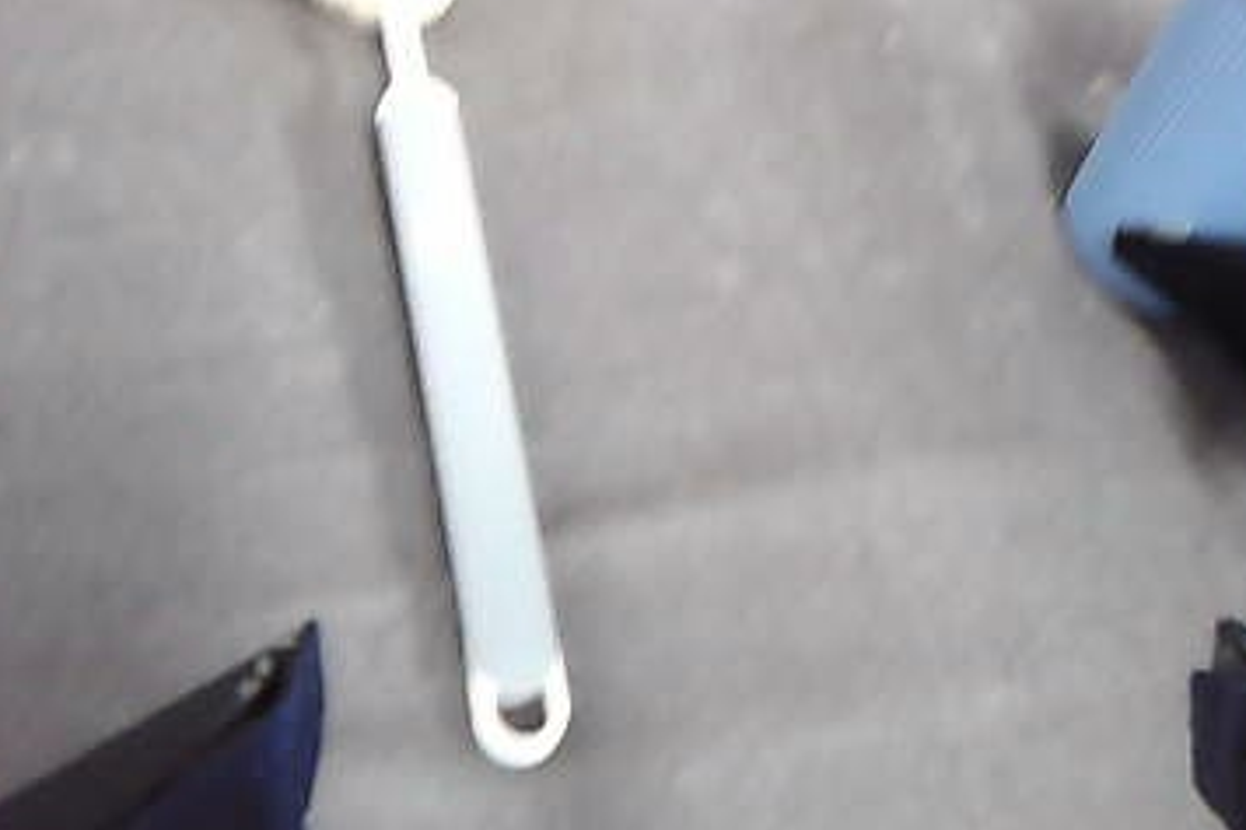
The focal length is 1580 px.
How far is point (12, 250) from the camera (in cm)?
34.6
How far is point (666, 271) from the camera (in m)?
0.410
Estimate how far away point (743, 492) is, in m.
0.381
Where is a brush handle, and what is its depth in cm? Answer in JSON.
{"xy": [495, 541], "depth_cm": 33.2}
